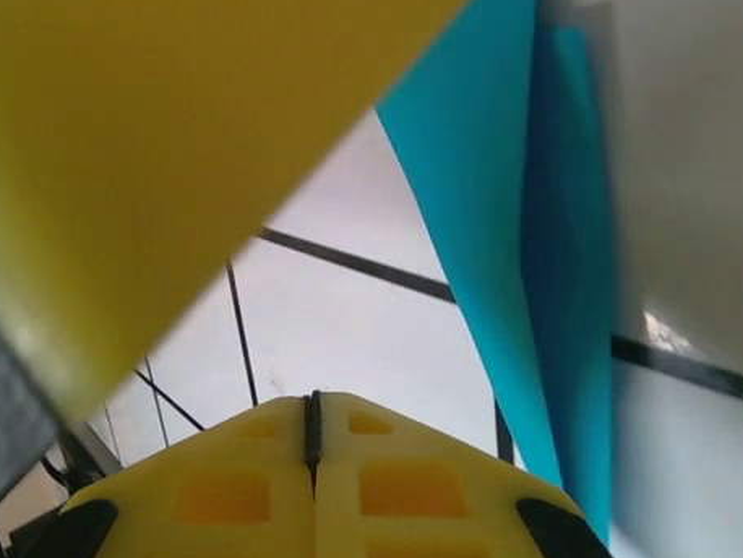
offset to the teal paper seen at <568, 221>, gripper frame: right: 39 millimeters, up: 26 millimeters, forward: 17 millimeters
